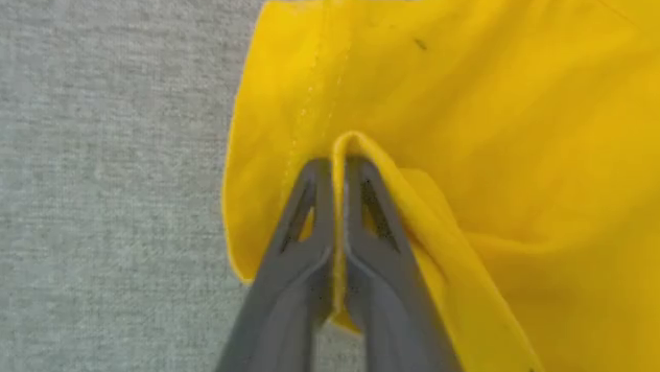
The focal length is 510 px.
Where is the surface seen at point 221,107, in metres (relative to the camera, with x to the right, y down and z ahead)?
(-0.023, -0.017, 0.109)

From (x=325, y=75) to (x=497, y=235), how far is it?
2.07 inches

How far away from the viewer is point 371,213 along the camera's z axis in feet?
0.301

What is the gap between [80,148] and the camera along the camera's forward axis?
0.352 ft

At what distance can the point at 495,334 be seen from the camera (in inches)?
4.11

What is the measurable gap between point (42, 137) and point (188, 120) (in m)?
0.028

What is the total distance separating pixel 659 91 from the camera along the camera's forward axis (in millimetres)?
115

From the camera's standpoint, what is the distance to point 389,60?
10.1cm

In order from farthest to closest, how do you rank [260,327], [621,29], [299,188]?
1. [621,29]
2. [299,188]
3. [260,327]

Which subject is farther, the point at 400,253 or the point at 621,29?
the point at 621,29

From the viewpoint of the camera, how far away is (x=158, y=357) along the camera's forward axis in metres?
0.118

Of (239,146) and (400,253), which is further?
(239,146)

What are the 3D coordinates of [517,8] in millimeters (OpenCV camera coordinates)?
(41, -39, 108)

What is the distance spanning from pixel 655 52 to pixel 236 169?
0.101 metres

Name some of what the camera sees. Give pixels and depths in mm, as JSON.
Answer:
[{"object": "sleeve", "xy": [444, 154], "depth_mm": 111}]

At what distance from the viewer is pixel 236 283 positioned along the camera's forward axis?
117mm

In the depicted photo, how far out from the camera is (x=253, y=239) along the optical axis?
106mm
